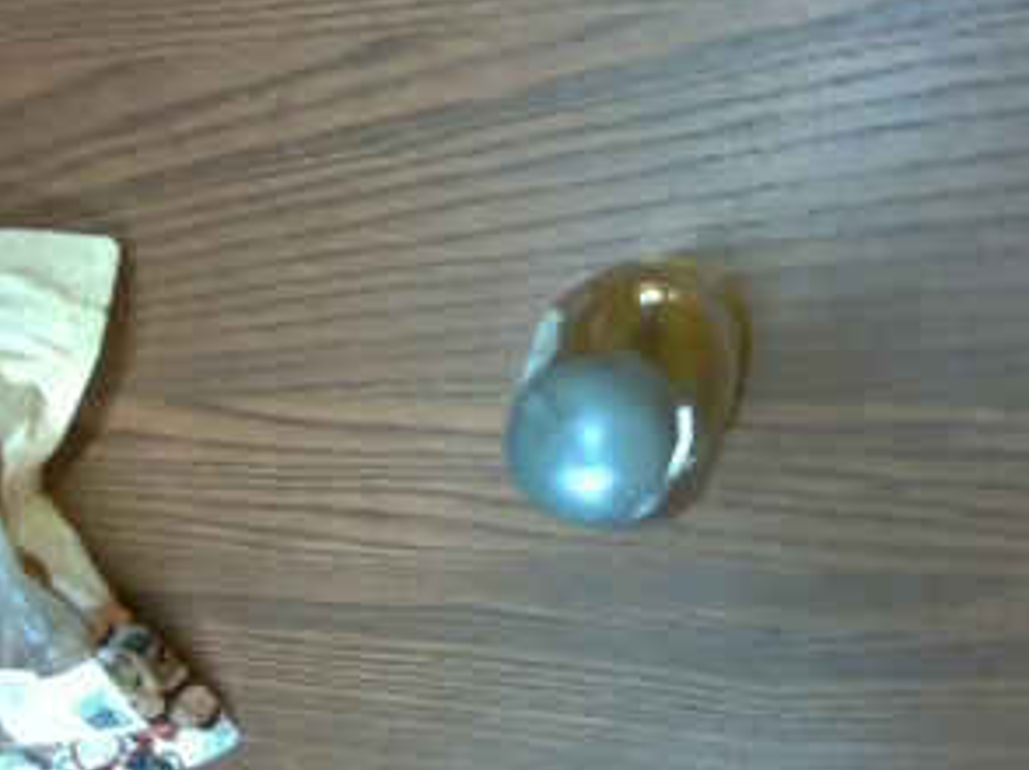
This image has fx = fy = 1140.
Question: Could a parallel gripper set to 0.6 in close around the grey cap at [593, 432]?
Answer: no

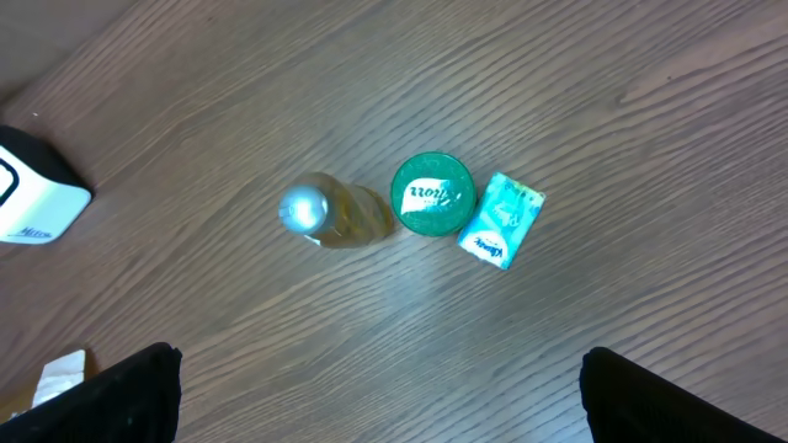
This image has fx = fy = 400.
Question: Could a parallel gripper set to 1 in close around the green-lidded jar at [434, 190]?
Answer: no

